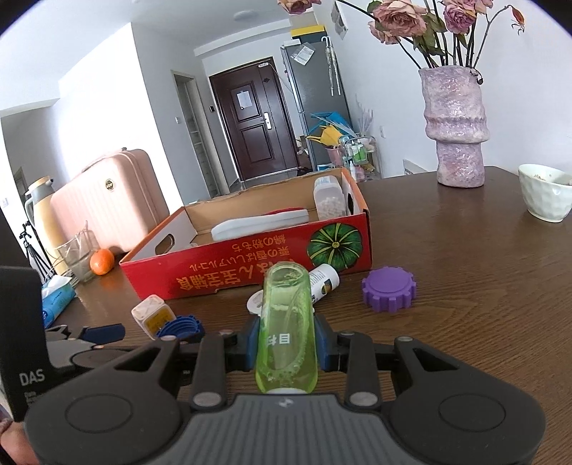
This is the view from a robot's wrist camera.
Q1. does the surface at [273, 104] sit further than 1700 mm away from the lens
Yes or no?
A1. Yes

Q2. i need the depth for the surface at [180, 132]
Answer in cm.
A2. I'd say 283.9 cm.

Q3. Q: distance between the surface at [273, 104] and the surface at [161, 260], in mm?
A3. Around 4574 mm.

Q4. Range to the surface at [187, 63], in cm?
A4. Roughly 307.3 cm.

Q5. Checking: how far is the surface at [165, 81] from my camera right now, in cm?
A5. About 247.8 cm from the camera.

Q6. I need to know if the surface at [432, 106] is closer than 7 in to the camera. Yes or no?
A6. No

